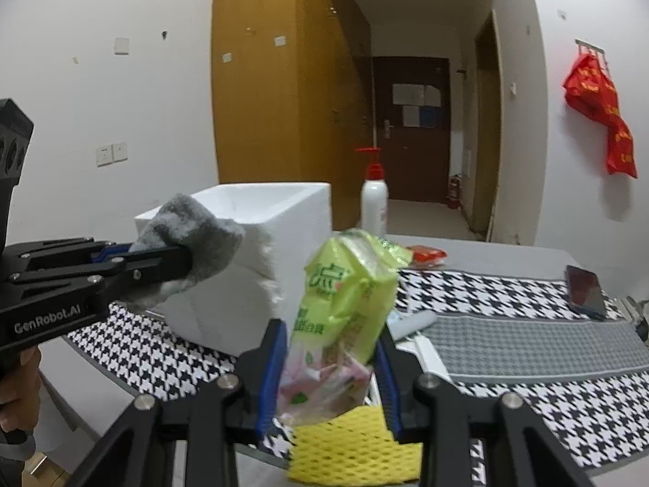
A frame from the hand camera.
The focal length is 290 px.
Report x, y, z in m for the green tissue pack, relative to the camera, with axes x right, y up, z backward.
[0.008, -0.013, -0.095]
